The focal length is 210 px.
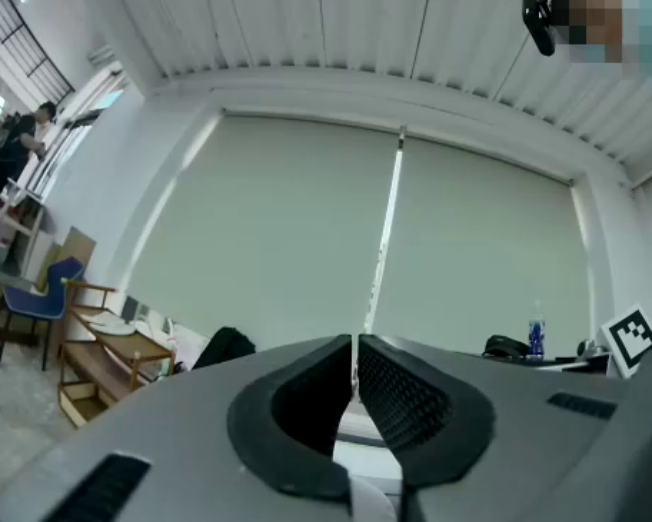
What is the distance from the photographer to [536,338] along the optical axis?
58.4cm

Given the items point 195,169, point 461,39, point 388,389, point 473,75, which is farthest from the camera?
point 195,169

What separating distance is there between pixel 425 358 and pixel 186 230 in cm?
172.8

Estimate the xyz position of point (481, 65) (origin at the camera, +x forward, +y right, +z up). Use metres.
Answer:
(0.931, 1.109, 1.417)

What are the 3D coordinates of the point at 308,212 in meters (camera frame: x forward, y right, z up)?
(1.384, -0.121, 0.315)

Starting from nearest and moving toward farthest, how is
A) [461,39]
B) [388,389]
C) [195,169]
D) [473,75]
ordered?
1. [388,389]
2. [461,39]
3. [473,75]
4. [195,169]

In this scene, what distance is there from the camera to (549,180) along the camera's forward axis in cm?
123.6

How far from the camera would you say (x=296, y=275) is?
128.4cm

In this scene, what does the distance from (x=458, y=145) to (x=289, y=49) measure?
1658 mm

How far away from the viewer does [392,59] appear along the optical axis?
116.1 cm

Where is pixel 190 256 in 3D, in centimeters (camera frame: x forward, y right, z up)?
(137.8, -91.9, 0.9)

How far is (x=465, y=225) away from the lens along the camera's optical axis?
124.1 cm

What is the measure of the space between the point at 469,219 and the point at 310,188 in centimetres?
112.3

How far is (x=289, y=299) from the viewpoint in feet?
4.106

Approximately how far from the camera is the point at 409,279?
47.19 inches

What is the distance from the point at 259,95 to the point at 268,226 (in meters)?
1.269

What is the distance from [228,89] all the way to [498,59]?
2311mm

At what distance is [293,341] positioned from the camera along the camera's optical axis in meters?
1.192

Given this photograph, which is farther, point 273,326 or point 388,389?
point 273,326

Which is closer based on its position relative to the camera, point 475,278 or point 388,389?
point 388,389

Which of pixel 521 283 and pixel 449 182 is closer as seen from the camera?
pixel 521 283

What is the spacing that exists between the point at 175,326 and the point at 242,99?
76.41 inches

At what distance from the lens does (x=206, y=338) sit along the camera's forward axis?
123.2 cm
